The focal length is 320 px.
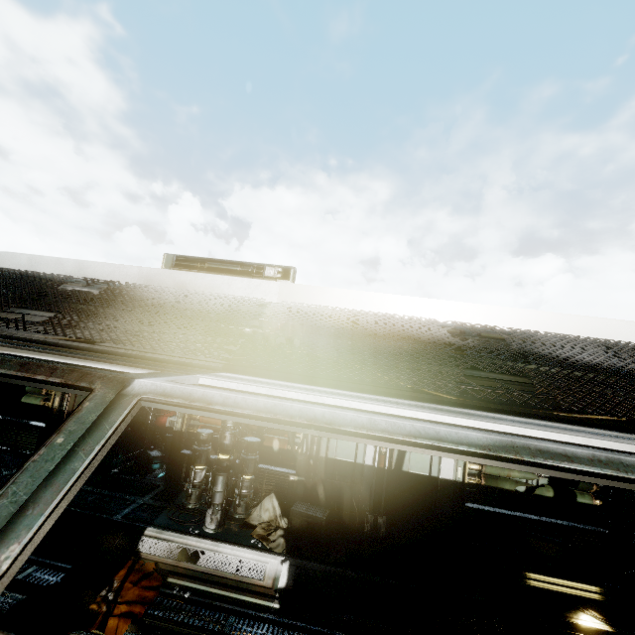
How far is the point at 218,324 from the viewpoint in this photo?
2555 millimetres

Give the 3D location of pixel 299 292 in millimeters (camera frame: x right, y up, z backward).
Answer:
(-185, 256, -3207)

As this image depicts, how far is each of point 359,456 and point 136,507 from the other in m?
5.21

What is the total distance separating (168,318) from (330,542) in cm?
629

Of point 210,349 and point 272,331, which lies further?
point 272,331

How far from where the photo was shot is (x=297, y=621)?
5180 mm

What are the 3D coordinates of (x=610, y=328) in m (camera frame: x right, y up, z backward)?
(2.63, -0.10, -2.84)

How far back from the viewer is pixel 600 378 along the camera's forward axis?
2.26 m

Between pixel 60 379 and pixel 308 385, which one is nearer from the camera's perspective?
pixel 60 379

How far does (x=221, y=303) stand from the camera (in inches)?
114

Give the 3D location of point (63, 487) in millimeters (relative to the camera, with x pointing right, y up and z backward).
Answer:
(-718, -480, -896)

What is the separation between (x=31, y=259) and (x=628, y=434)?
17.9 ft

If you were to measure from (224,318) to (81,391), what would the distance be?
161cm

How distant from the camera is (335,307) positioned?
2.93 m

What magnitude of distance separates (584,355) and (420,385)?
1.43m

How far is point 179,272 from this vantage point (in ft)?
11.1

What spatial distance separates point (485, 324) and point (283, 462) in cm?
691

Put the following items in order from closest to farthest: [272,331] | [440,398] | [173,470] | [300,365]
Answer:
[440,398]
[300,365]
[272,331]
[173,470]

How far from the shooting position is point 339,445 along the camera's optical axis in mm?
8000

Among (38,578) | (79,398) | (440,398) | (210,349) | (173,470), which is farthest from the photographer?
(79,398)

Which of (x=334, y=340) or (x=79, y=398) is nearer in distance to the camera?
(x=334, y=340)

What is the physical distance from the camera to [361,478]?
7836 millimetres

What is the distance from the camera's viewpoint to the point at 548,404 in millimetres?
1923
